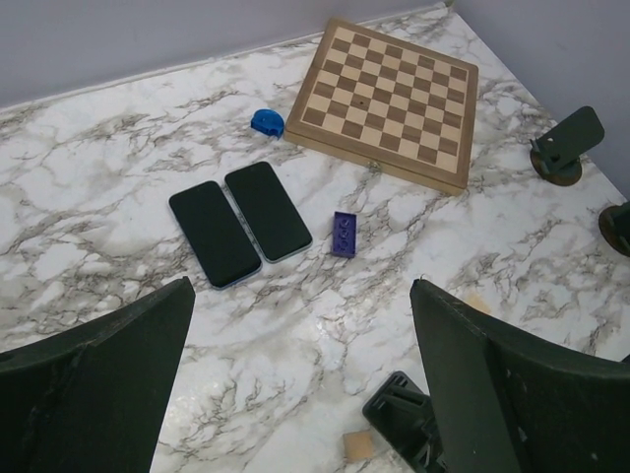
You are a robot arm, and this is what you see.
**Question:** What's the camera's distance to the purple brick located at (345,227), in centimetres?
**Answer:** 53.3 centimetres

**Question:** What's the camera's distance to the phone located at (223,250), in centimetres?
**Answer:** 49.3 centimetres

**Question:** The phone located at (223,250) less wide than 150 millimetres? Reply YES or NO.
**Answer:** YES

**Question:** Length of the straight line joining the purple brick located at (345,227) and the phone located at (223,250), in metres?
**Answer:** 0.165 metres

